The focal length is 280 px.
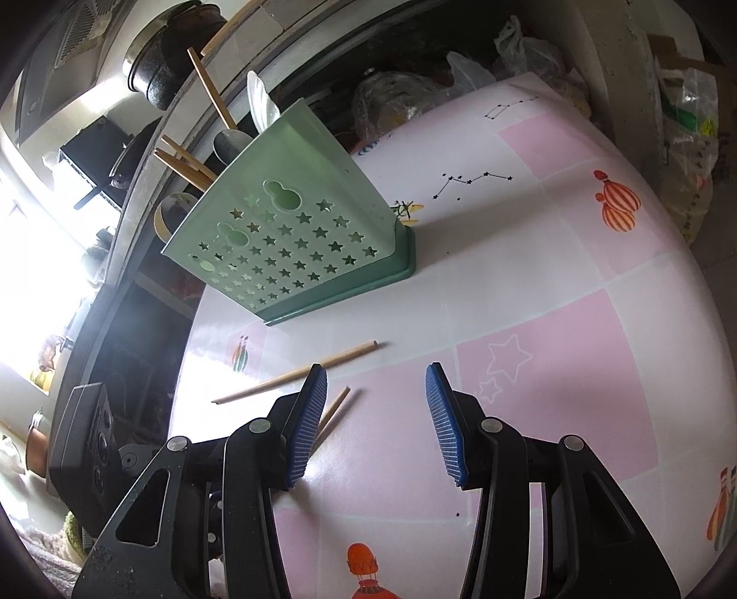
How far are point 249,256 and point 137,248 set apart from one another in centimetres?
70.5

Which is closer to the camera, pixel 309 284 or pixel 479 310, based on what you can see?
pixel 479 310

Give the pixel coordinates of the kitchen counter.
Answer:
[17,393]

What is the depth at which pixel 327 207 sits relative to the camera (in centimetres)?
16.5

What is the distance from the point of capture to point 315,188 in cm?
15.3

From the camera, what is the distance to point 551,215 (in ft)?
0.51

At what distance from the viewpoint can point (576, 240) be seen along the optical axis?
0.14 m

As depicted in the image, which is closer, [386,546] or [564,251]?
[386,546]

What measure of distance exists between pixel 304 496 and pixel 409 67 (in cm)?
86.4

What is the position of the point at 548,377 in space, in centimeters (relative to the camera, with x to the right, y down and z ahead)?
(8.4, 3.7, 11.7)

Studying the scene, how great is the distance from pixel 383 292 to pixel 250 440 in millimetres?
161

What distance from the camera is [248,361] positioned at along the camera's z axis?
11.09 inches

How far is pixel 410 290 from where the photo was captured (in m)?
0.20

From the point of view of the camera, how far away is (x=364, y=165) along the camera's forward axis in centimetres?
36.1

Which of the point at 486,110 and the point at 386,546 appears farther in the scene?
the point at 486,110

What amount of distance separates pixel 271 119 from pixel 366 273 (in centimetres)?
13.1

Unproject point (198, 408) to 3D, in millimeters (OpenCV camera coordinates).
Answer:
(-237, 141, 304)

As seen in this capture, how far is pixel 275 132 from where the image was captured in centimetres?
12.1
